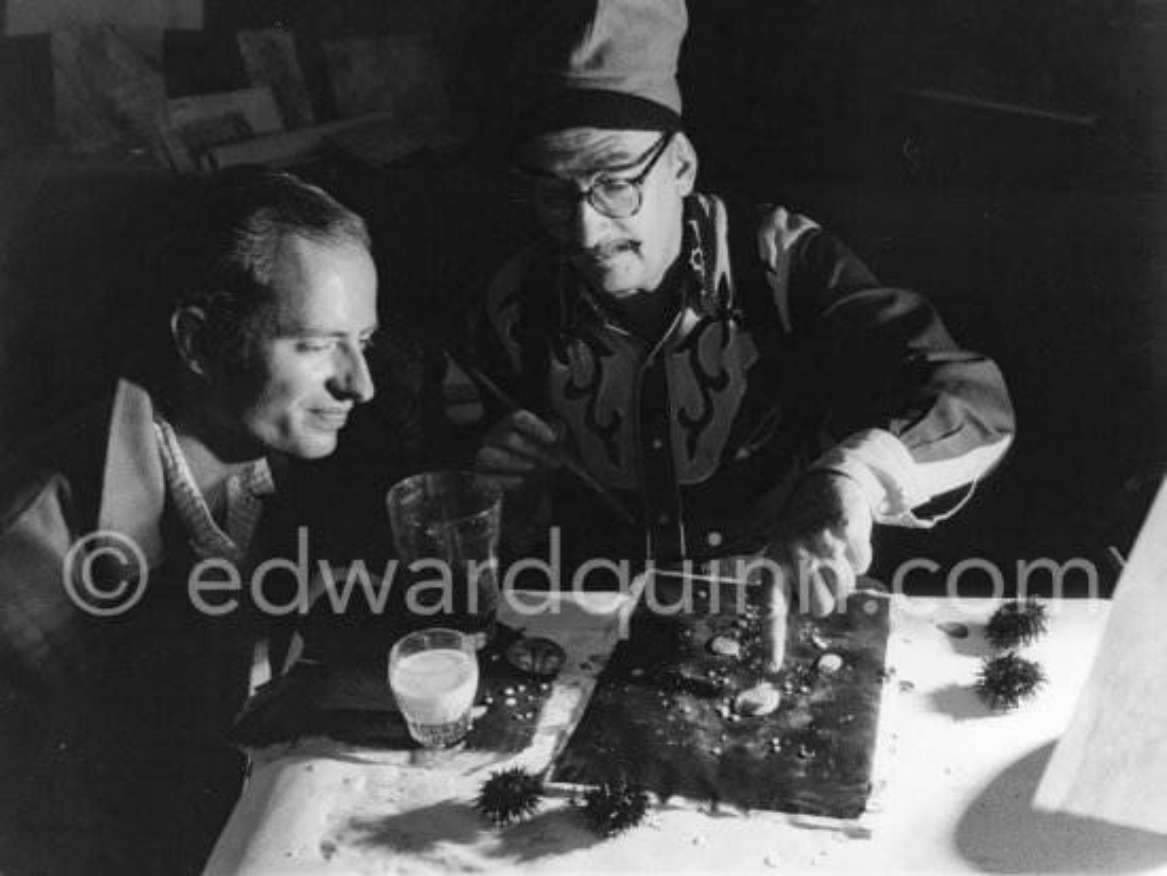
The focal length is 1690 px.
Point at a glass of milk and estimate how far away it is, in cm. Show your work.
Location: (433, 684)
Endpoints: (429, 631), (440, 747)
Apparent size = √((440 − 429)² + (747 − 631)²) = 117 px
True size ≈ 9.2 cm
Distance from the camera = focal length × true size ÷ apparent size = 1690 × 9.2 ÷ 117 = 132.9 cm
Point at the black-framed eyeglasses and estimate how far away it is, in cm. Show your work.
Location: (595, 196)
Endpoints: (518, 204), (648, 177)
Apparent size = √((648 − 518)² + (204 − 177)²) = 133 px
True size ≈ 12.0 cm
Distance from the camera = focal length × true size ÷ apparent size = 1690 × 12.0 ÷ 133 = 152.5 cm
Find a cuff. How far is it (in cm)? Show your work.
Location: (879, 476)
Endpoints: (841, 442), (930, 522)
Apparent size = √((930 − 841)² + (522 − 442)²) = 120 px
True size ≈ 10.3 cm
Distance from the camera = focal length × true size ÷ apparent size = 1690 × 10.3 ÷ 120 = 145.1 cm
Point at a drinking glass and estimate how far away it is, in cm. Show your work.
Location: (450, 548)
Endpoints: (431, 471), (476, 645)
Apparent size = √((476 − 431)² + (645 − 471)²) = 180 px
True size ≈ 15.4 cm
Distance from the camera = focal length × true size ÷ apparent size = 1690 × 15.4 ÷ 180 = 144.6 cm
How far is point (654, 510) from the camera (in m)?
1.714
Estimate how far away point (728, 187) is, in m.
1.607
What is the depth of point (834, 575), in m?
1.385
